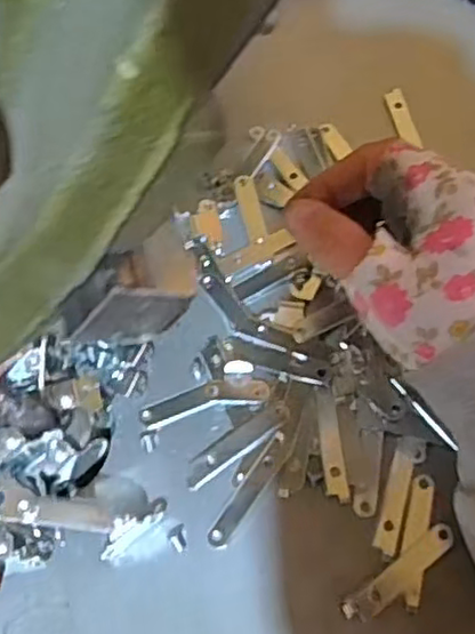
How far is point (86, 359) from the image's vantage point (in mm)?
352

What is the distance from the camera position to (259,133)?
0.394m

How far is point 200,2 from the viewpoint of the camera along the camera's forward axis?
97 millimetres

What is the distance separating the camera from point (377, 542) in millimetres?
310

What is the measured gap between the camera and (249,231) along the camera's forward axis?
0.373 meters

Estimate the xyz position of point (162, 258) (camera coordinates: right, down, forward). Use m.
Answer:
(-0.036, -0.029, 0.368)

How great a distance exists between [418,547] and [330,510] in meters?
0.039

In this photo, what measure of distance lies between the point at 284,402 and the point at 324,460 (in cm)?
3.1

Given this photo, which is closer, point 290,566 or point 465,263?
point 465,263

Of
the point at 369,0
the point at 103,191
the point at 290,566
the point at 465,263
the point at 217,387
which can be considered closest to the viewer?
the point at 103,191

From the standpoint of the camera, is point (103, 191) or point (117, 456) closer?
point (103, 191)

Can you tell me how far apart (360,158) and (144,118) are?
0.619ft

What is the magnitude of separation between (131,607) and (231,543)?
46 millimetres

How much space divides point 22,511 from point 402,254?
0.182 metres

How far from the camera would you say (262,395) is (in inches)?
13.28

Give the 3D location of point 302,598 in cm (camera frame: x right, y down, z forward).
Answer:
(2.7, 11.3, 30.6)

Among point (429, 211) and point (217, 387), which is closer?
point (429, 211)

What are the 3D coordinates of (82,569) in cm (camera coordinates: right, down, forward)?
(-6.2, 10.3, 32.2)

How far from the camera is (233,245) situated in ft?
1.221

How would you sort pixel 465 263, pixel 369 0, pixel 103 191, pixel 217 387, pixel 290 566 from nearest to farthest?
pixel 103 191, pixel 465 263, pixel 290 566, pixel 217 387, pixel 369 0

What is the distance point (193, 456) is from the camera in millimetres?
334

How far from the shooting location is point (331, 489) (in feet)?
1.045

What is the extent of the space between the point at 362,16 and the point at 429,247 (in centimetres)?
22.1
